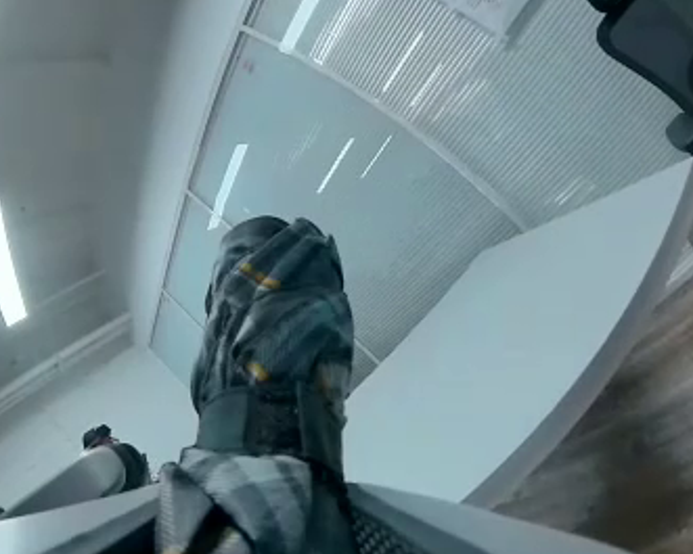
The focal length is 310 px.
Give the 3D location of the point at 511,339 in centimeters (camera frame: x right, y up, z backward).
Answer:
(34.0, -12.0, -62.5)

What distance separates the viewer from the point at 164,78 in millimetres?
1666

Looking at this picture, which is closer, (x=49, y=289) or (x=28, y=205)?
(x=28, y=205)

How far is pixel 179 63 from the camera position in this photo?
1.60 meters

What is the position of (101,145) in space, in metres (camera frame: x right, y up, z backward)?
(-1.916, 1.154, -2.022)

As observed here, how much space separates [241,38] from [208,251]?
4.471 ft

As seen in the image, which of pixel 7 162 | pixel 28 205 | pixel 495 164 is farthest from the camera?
pixel 28 205

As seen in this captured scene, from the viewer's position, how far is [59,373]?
2050mm

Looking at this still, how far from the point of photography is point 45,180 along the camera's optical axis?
5.906ft

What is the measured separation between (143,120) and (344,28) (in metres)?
1.49

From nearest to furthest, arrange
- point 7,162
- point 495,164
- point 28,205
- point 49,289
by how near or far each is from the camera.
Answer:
point 495,164 → point 7,162 → point 28,205 → point 49,289

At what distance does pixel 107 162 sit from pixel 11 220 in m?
0.95

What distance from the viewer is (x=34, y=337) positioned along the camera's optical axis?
207.3 cm

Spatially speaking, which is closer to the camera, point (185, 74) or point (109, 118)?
point (185, 74)

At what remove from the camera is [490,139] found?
1274 mm

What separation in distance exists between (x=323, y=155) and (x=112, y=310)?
2.92 meters

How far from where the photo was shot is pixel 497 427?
17.30 inches

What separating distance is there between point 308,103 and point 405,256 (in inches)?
34.95

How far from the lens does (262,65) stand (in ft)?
4.84

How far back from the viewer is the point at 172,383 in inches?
111.07

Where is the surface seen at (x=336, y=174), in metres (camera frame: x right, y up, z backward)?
(-0.042, 0.513, -1.579)

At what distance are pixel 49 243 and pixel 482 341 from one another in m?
3.27

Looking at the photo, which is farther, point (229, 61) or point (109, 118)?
point (109, 118)
